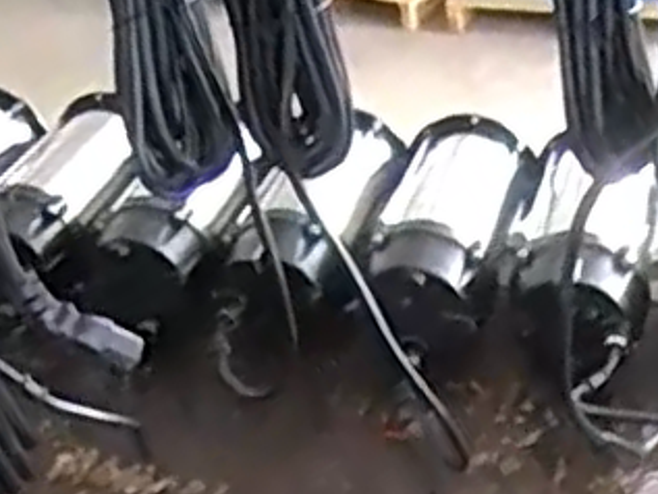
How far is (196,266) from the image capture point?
1202 millimetres

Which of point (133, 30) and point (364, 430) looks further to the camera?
point (364, 430)

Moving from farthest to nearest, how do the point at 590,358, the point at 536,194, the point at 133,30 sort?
1. the point at 536,194
2. the point at 590,358
3. the point at 133,30

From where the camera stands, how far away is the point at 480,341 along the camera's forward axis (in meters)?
1.10

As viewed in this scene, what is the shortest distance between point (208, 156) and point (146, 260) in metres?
0.35

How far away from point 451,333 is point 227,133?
1.079 ft

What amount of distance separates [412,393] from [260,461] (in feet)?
0.47

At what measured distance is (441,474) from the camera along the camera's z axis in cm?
104.5

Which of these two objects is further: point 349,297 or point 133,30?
point 349,297

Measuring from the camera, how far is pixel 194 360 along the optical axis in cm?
118.5

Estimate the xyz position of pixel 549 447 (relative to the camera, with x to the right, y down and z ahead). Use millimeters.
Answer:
(185, 169, 1045)

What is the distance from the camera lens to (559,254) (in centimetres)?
106.0

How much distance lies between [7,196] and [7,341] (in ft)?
0.46

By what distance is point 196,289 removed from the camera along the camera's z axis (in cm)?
120.3

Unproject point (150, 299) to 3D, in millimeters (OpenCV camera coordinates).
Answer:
(-166, 50, 1200)

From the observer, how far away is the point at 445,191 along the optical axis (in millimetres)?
1204

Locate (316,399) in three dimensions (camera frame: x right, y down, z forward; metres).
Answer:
(-0.010, 0.136, 1.131)

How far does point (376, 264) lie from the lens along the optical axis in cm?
110.3

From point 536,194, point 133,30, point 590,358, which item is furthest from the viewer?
point 536,194

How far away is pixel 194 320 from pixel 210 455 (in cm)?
13.3

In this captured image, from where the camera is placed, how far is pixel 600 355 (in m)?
1.06

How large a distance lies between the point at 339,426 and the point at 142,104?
38.9 centimetres
